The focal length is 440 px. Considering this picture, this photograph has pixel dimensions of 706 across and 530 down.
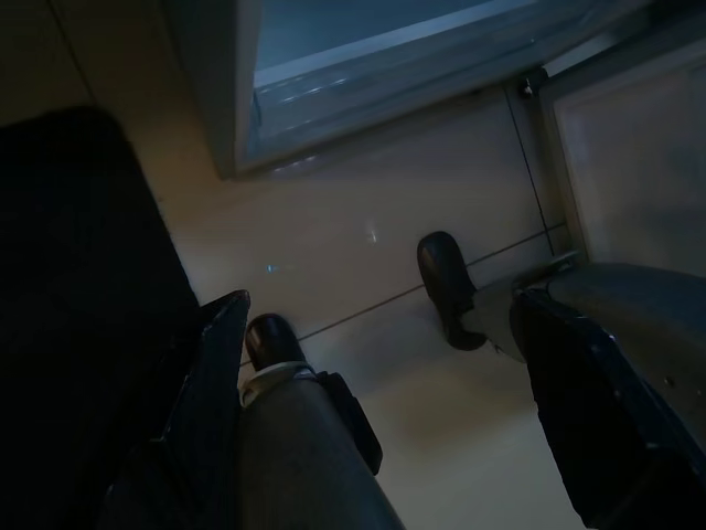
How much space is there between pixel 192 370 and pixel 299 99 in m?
0.29

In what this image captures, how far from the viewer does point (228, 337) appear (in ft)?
0.31

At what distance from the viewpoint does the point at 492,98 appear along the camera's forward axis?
0.66 meters

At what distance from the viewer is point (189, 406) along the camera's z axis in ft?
0.24

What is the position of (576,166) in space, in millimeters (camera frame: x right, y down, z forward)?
(304, -137, 597)

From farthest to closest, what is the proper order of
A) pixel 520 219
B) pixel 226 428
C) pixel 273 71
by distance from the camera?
pixel 520 219 → pixel 273 71 → pixel 226 428

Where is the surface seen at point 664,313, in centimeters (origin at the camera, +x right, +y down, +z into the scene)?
(16.3, 2.4, 22.9)

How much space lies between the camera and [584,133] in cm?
56.5

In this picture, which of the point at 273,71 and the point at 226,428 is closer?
the point at 226,428

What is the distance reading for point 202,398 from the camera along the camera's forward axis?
0.256ft

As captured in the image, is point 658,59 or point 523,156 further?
point 523,156

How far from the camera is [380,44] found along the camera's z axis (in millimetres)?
291

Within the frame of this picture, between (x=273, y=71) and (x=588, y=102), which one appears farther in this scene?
(x=588, y=102)

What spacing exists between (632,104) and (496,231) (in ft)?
0.81

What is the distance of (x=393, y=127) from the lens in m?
0.62

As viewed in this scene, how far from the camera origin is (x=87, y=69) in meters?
0.54

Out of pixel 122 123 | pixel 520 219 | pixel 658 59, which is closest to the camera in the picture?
pixel 658 59

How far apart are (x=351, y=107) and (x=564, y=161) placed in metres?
0.34

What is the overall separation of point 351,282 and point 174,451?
56.8 cm

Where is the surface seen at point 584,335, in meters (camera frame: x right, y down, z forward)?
(0.042, 0.013, 0.080)

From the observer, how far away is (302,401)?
0.24 meters

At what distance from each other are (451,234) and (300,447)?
1.696 feet

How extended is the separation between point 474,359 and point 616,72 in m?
0.43
